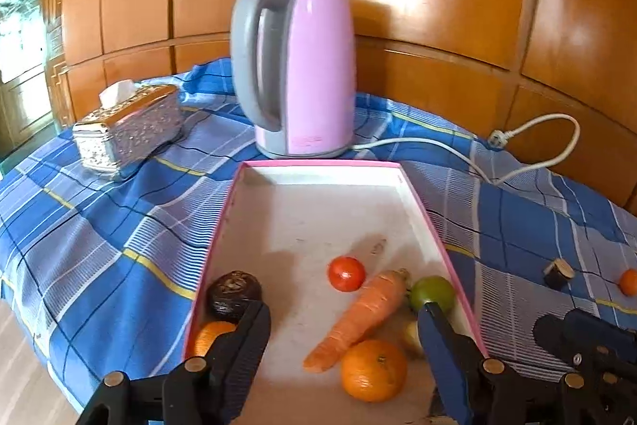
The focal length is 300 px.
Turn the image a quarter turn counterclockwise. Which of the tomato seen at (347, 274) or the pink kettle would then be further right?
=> the tomato
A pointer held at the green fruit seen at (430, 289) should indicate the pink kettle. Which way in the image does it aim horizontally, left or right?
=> left
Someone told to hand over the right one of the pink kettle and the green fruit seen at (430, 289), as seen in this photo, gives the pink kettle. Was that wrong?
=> yes
